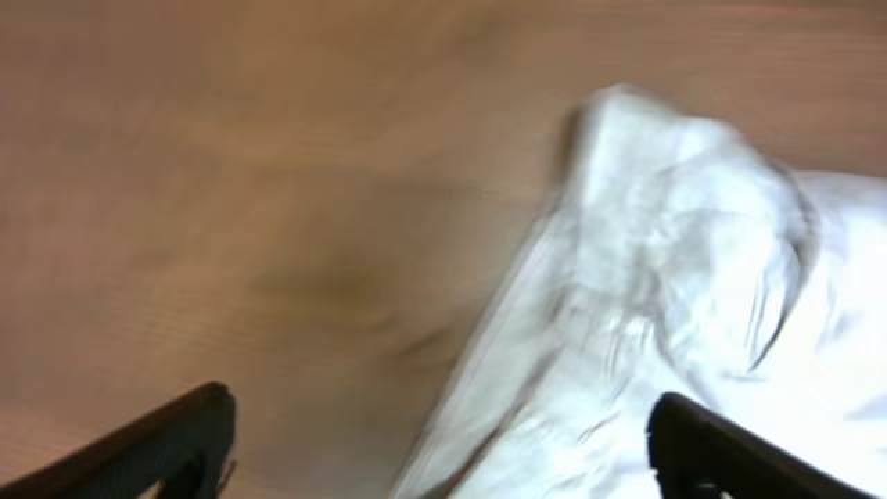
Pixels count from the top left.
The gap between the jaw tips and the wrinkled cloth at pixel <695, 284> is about 24.5cm.
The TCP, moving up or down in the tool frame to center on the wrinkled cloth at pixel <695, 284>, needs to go 7.1cm down.
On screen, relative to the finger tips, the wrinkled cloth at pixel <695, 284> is higher.
